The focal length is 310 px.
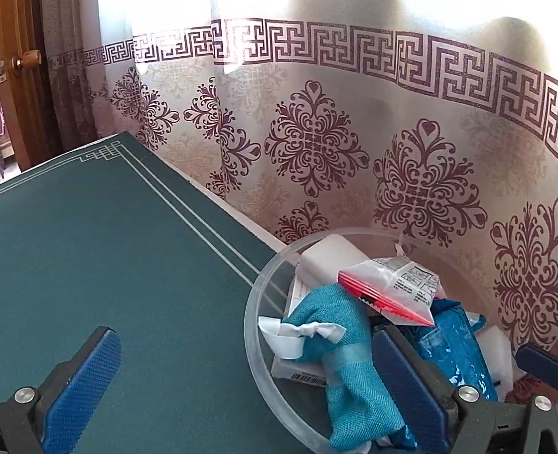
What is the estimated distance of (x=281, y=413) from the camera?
0.154 metres

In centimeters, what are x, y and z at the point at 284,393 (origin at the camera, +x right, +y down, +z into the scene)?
(0.6, 11.5, 19.1)

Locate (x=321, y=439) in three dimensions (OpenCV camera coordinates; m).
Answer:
(0.027, 0.117, 0.140)

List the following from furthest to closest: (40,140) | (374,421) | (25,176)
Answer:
(40,140) > (25,176) > (374,421)

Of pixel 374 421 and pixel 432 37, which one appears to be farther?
pixel 432 37

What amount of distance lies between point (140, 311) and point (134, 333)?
0.024m

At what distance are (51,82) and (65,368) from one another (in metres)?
1.074

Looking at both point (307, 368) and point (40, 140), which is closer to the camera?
point (307, 368)

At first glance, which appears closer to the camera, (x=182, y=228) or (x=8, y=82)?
(x=182, y=228)

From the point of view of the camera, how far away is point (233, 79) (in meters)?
0.273

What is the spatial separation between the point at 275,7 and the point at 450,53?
0.184m

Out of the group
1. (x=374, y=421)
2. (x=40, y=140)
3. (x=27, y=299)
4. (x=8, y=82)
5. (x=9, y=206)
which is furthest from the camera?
(x=40, y=140)

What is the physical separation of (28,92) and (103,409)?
0.877 meters

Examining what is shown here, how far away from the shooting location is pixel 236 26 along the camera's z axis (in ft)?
0.796

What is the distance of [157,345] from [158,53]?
0.403 m

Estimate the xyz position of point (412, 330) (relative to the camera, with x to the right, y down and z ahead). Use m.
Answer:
(0.080, 0.059, 0.162)

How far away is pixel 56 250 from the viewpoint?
0.282m

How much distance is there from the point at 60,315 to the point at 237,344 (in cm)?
16.8

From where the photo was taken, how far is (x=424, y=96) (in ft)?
0.676

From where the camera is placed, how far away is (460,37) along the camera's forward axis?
0.165 m

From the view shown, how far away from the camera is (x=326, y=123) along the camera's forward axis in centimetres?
33.3

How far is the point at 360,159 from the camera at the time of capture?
326 millimetres

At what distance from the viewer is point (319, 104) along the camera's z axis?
0.325 metres
